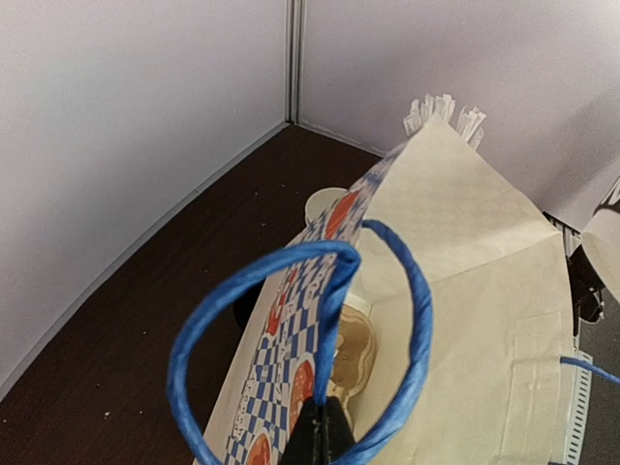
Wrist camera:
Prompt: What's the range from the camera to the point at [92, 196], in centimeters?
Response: ~42.8 cm.

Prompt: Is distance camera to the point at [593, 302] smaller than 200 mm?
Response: No.

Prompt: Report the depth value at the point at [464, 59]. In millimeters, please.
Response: ~543 mm.

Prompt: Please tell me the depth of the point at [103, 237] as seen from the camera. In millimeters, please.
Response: ~477 mm.

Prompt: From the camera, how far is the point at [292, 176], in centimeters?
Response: ~67.7 cm.

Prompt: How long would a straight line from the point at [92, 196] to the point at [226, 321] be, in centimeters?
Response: ~29.3 cm.

